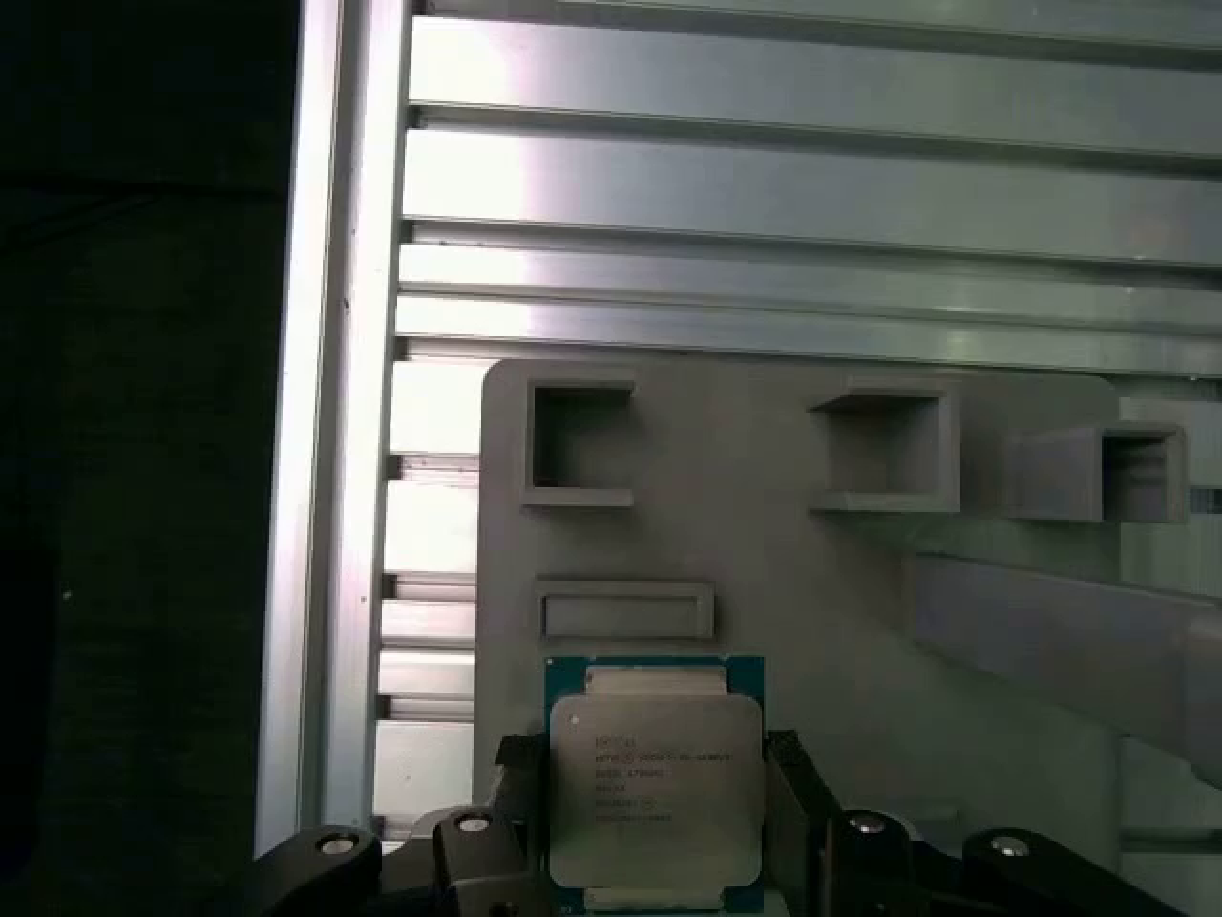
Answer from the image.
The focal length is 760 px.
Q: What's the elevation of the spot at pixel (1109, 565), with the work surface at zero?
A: 0.0 cm.
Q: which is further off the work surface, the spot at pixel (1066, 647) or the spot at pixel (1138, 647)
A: The spot at pixel (1138, 647).
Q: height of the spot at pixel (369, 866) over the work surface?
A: 14.4 cm.
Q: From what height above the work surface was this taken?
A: 25.2 cm.
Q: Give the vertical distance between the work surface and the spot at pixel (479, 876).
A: 15.4 cm.
